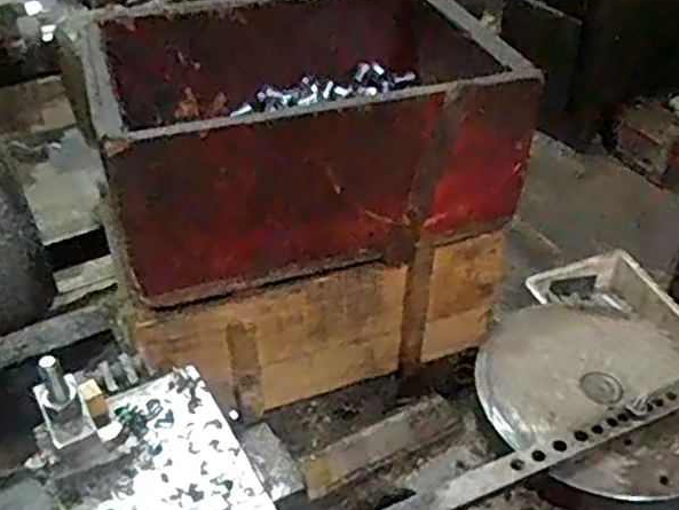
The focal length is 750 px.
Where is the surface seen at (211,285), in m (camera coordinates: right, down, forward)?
(-0.106, 0.025, 0.614)

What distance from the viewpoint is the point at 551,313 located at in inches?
25.36

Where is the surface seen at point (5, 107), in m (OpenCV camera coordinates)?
(-0.642, -0.284, 1.426)

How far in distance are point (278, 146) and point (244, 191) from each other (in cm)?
4.5

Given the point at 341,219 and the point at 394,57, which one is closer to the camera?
the point at 341,219

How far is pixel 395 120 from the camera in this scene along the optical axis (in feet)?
1.940

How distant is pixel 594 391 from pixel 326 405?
269 millimetres

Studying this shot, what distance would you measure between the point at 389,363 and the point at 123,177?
34.5 centimetres

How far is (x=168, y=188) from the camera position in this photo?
0.546 m

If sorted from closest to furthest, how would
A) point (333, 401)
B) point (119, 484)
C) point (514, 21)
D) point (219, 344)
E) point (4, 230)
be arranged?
point (119, 484) < point (4, 230) < point (219, 344) < point (333, 401) < point (514, 21)

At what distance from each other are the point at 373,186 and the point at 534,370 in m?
0.196

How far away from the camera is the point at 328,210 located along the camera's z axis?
61.4cm

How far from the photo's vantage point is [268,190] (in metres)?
0.582

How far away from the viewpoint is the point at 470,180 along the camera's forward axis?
655 mm

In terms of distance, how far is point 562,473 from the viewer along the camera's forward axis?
0.518 meters

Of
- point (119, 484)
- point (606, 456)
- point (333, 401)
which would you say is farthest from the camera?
point (333, 401)

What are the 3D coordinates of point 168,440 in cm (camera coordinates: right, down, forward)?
(-11.0, 12.0, 47.9)

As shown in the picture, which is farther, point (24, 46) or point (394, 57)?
point (24, 46)

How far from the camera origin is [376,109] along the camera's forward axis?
0.580 meters

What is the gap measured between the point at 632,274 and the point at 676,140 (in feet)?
5.648

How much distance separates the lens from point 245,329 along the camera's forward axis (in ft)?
2.155

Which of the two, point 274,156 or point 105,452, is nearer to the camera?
point 105,452

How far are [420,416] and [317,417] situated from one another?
0.183 metres
